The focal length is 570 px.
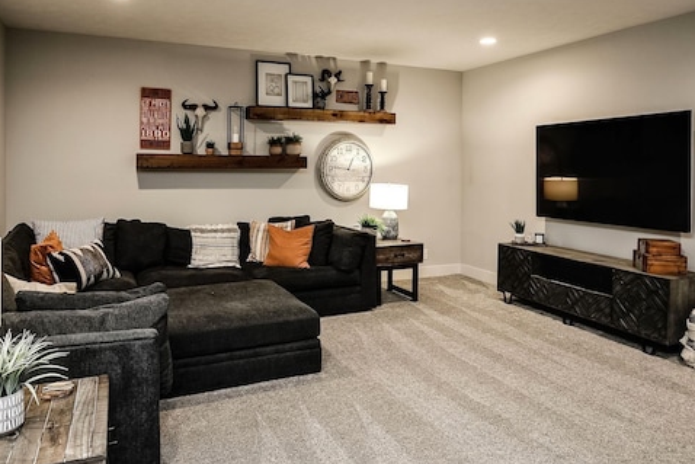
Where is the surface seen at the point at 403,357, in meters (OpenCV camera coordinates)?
(0.40, 0.90, 4.10)

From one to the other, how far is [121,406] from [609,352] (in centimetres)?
348

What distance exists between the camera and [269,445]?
2779mm

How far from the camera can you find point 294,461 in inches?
103

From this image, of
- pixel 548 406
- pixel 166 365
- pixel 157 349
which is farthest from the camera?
pixel 548 406

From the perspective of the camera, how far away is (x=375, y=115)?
6.28 meters

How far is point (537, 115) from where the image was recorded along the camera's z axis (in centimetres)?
589

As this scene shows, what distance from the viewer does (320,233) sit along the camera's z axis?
17.8ft

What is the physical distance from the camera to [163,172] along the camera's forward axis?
5.56 meters

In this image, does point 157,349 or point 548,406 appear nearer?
point 157,349

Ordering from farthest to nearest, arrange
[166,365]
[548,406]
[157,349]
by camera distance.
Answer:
1. [548,406]
2. [166,365]
3. [157,349]

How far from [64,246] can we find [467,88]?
15.6 feet

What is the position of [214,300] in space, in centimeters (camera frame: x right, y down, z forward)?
(-90, 46, 386)

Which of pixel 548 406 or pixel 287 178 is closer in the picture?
pixel 548 406

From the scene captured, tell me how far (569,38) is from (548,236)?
6.21 feet

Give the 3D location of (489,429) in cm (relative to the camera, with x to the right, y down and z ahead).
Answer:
(74, 103, 297)

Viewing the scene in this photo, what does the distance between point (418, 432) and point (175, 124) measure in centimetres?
393

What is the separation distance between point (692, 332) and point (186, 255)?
4.07 metres

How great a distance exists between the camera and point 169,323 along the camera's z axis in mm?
3382

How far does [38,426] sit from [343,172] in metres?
4.90

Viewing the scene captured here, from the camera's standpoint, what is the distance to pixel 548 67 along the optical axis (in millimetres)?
5709

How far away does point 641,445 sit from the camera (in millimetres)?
2806

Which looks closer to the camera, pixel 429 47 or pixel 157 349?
pixel 157 349
